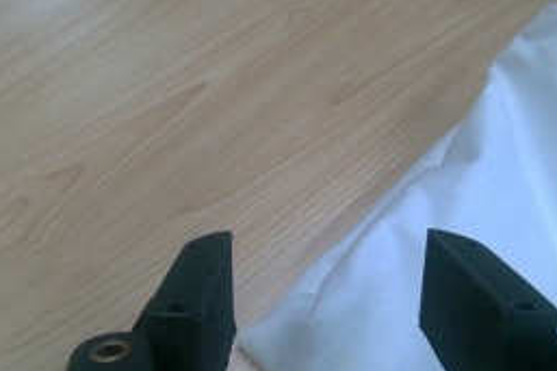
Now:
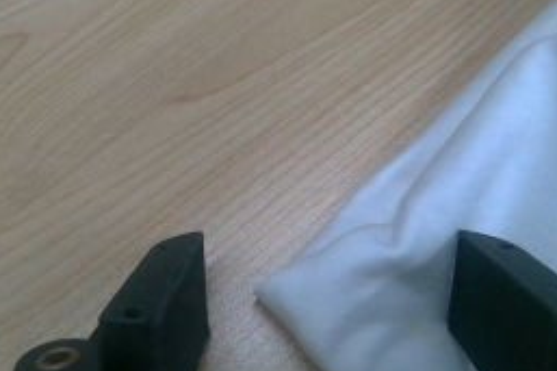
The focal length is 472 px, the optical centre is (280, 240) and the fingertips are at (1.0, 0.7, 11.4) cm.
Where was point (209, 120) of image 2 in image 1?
[207, 223]
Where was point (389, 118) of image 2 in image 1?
[331, 218]
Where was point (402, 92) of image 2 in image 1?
[341, 198]
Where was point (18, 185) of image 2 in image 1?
[79, 271]
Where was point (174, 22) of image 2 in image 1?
[183, 154]
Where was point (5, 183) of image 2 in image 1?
[70, 270]
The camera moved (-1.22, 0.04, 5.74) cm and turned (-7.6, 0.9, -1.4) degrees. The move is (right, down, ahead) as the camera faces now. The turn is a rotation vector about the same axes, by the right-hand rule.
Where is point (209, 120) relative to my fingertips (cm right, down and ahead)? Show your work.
In image 1: (207, 223)
Lens distortion: small
With the camera's turn undone = (207, 223) rotated by (7.6, -0.9, 1.4) degrees = (200, 158)
Shift in y = 158 - 120 = 38 px
Pixels from centre = 158 - 240 = -82 px
Depth = (focal length · move down - pixels from centre · move ahead) / shift = (472 · 0.04 - (-82) · 5.74) / 38 = (18.88 - (-470.68)) / 38 = 489.56 / 38 = 12.9 cm
Right of the camera = (x - centre x) · depth / focal length = (209 - 280) · 12.9 / 472 = -1.9 cm
Down from the camera = (y - centre y) · depth / focal length = (120 - 240) · 12.9 / 472 = -3.3 cm
From the fingertips = (right, down, depth) - fingertips = (-1.9, -3.3, 12.9) - (1.0, 0.7, 11.4) = (-2.9, -4.0, 1.5) cm
Would closing now pinch that exact spot? no
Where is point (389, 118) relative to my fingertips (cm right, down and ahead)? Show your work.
In image 1: (331, 218)
Lens distortion: small
With the camera's turn undone = (331, 218) rotated by (7.6, -0.9, 1.4) degrees = (326, 156)
Shift in x = 326 - 389 = -63 px
Pixels from centre = 326 - 280 = 46 px
Depth = (focal length · move right - pixels from centre · move ahead) / shift = (472 · (-1.22) - 46 · 5.74) / (-63) = (-575.84 - 264.04) / (-63) = -839.88 / (-63) = 13.3 cm
Right of the camera = (x - centre x) · depth / focal length = (389 - 280) · 13.3 / 472 = 3.1 cm
Down from the camera = (y - centre y) · depth / focal length = (118 - 240) · 13.3 / 472 = -3.4 cm
From the fingertips = (right, down, depth) - fingertips = (3.1, -3.4, 13.3) - (1.0, 0.7, 11.4) = (2.1, -4.1, 1.9) cm
Would closing now pinch that exact spot? no
